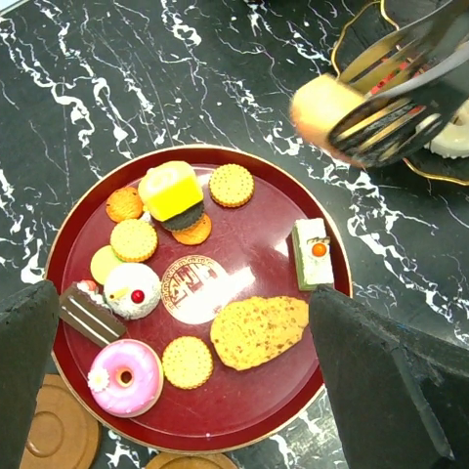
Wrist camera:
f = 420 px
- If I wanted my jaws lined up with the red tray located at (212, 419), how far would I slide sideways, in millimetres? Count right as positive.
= 25
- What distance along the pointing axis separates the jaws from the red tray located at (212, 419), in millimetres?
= 40
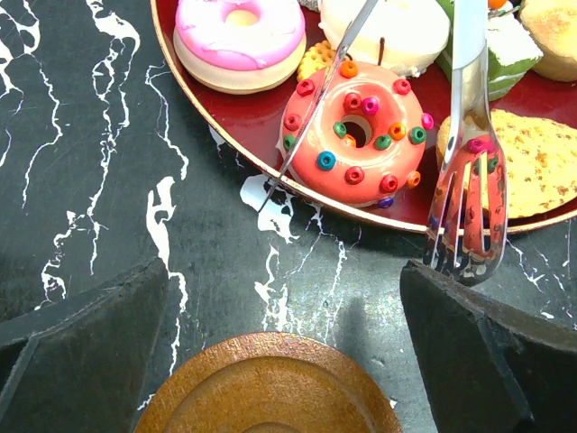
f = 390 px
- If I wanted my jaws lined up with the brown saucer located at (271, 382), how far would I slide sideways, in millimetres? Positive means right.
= -5
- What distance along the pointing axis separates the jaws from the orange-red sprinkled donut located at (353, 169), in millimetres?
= 41
